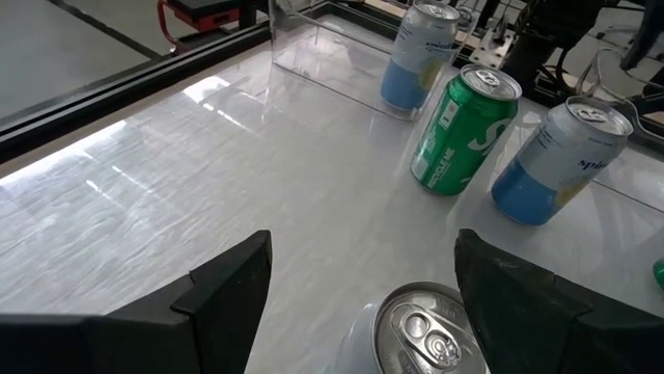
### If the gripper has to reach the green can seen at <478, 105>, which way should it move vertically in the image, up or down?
up

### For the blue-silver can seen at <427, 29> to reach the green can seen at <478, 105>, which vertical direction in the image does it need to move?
down

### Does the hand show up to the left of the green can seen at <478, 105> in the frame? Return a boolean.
true

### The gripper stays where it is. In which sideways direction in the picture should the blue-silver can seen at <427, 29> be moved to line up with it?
left

